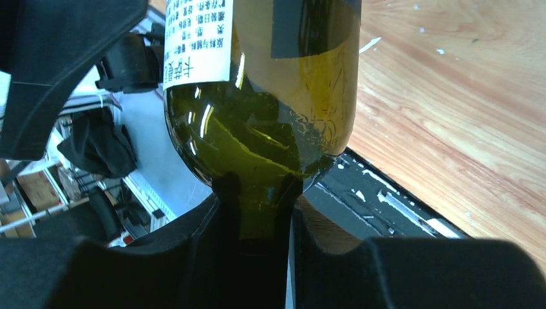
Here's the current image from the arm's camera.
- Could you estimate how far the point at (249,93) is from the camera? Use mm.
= 76
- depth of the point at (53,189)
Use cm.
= 315.6
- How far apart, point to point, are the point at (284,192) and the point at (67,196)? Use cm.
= 350.7
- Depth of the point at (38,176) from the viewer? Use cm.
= 314.0
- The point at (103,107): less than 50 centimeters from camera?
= Nope.
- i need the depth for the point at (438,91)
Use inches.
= 10.4
